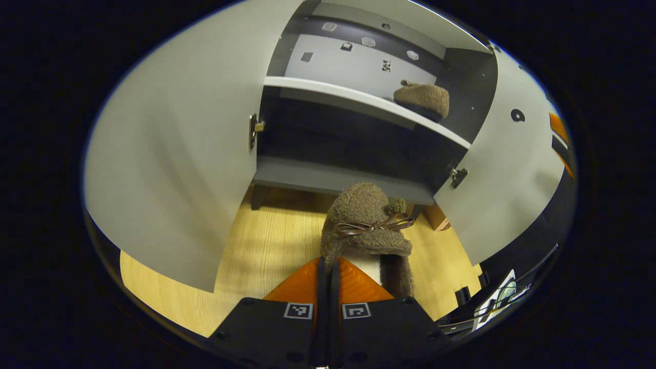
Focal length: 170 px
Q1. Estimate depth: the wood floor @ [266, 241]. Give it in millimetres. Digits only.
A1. 327

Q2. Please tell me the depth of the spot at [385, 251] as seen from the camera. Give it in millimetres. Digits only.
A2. 123

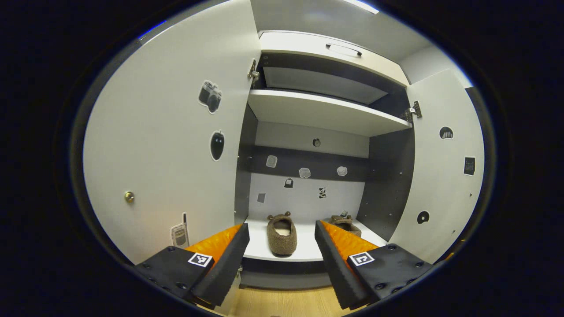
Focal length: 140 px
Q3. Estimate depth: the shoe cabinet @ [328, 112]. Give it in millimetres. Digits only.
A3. 384

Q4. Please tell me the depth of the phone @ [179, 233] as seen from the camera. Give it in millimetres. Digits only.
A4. 93

